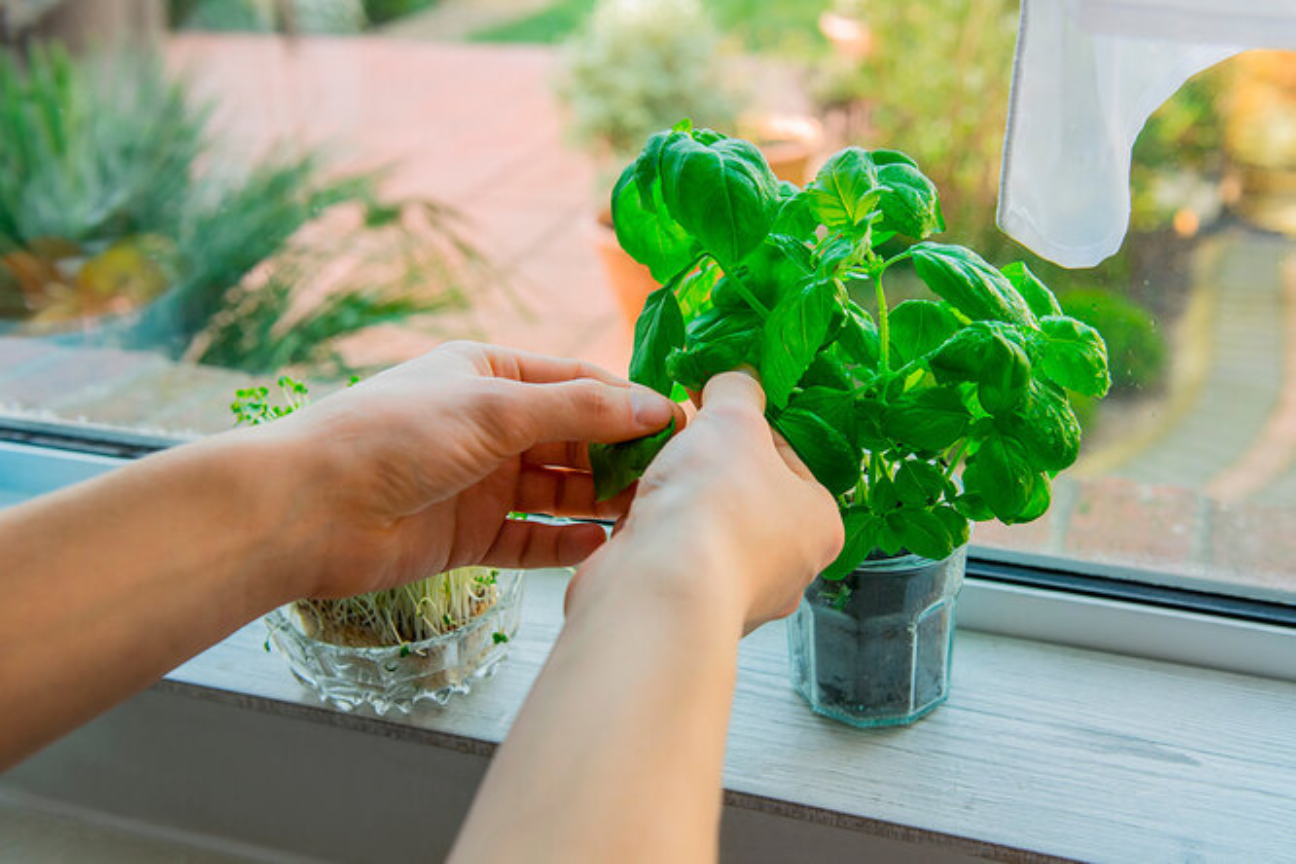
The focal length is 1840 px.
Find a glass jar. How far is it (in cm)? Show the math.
Position in the image: (399, 662)
Edges: (292, 672), (512, 637)
Span in pixels = sqrt((512 - 292)^2 + (672 - 637)^2) = 223 px
Actual span ≈ 10.6 cm
Distance = focal length * actual span / span in pixels = 1840 * 10.6 / 223 = 87.5 cm
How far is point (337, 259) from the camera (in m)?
1.18
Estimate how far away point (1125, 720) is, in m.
0.86
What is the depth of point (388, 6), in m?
1.25
